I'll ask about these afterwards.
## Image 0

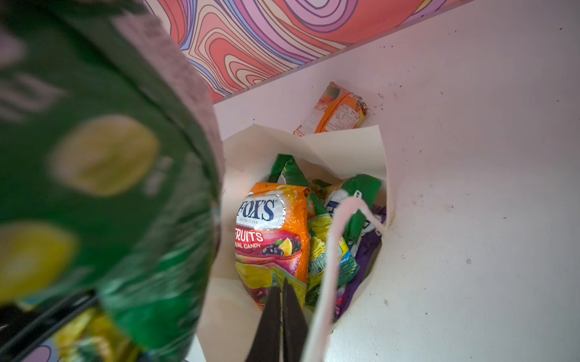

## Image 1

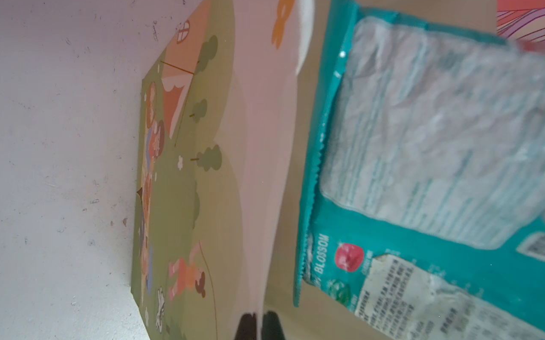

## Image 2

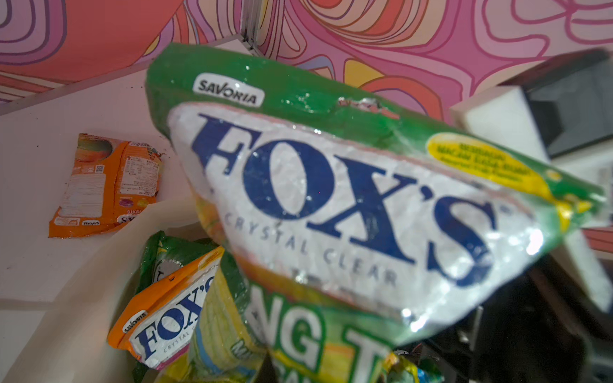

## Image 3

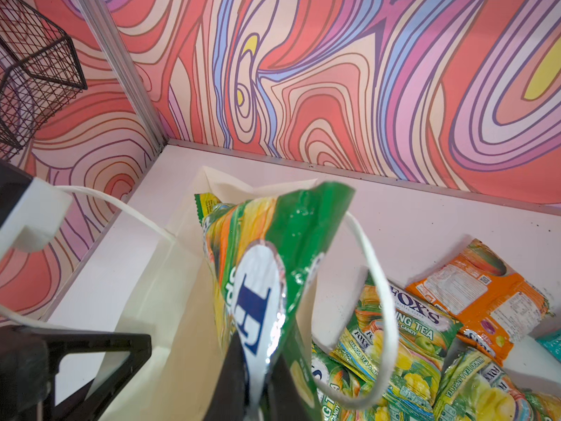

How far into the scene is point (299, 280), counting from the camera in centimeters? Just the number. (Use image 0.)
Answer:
18.8
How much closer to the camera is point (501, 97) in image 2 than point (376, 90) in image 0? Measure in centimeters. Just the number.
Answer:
35.3
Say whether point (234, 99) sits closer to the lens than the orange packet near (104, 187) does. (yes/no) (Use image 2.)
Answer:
Yes.
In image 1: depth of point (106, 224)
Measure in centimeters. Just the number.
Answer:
28.2
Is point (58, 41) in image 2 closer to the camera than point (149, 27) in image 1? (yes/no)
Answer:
No.
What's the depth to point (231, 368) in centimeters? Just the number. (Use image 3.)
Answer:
7.1
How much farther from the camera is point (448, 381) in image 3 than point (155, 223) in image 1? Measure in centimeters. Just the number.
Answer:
12.4
